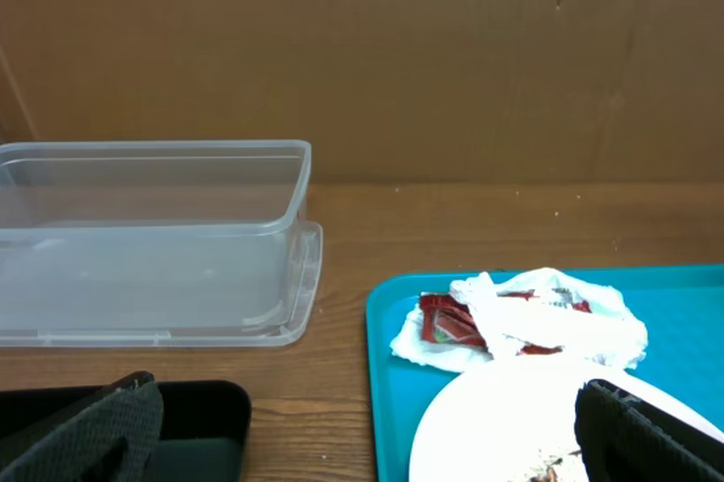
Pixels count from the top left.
Operator: How far off are the gripper fingertips from the teal tray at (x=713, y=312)?
Robot: approx. 15.9 inches
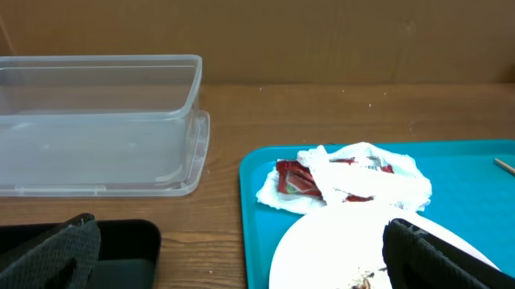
Operator: How far off are the gripper fingertips from the teal tray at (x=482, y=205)?
Robot: approx. 13.8 inches
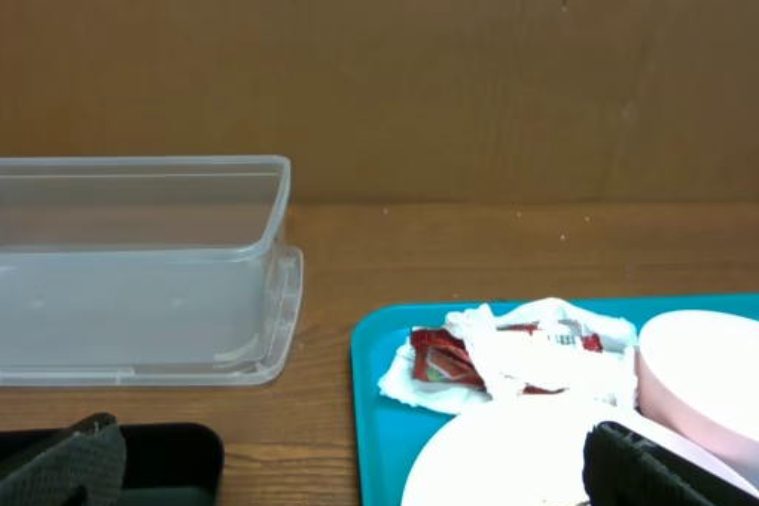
Operator: How far off are the gripper fingertips from the teal tray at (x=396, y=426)?
Robot: approx. 8.6 inches
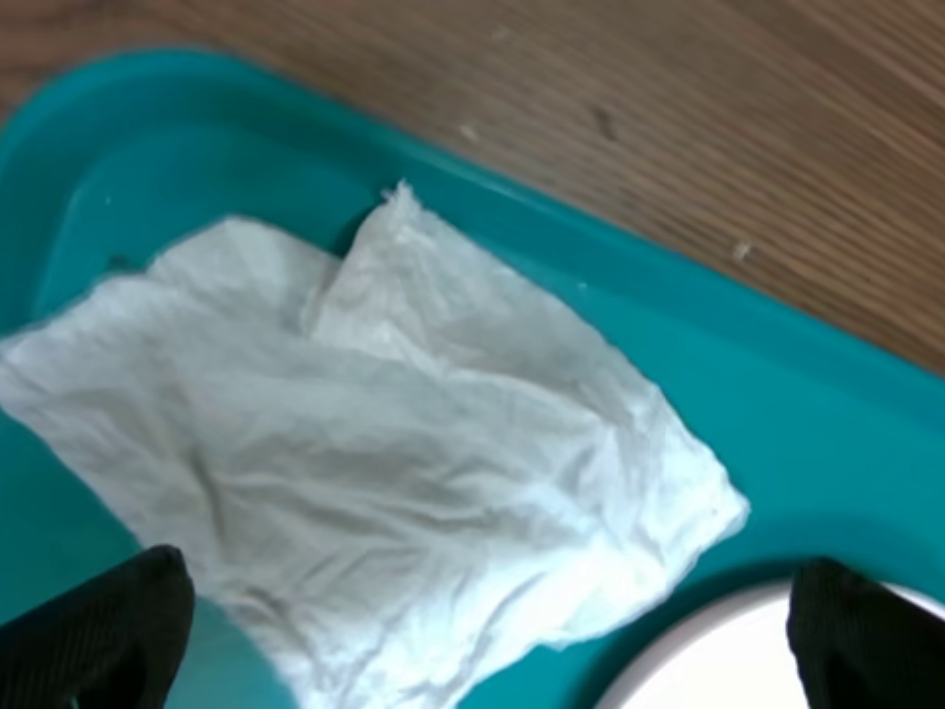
Operator: How far off are the gripper fingertips from the white napkin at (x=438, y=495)?
Robot: approx. 3.5 inches
